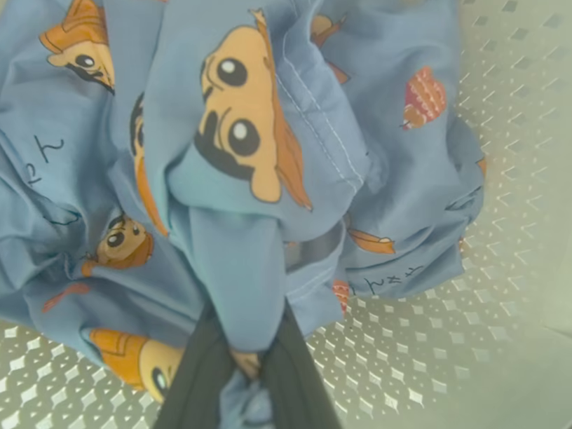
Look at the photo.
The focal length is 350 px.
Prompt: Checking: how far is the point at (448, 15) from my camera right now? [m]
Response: 0.120 m

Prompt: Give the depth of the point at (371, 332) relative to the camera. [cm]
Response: 19.2 cm

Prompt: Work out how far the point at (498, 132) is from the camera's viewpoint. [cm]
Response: 16.3 cm

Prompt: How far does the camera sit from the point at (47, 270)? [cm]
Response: 13.8 cm

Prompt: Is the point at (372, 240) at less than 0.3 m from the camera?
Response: yes

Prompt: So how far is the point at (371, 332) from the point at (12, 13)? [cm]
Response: 22.4 cm

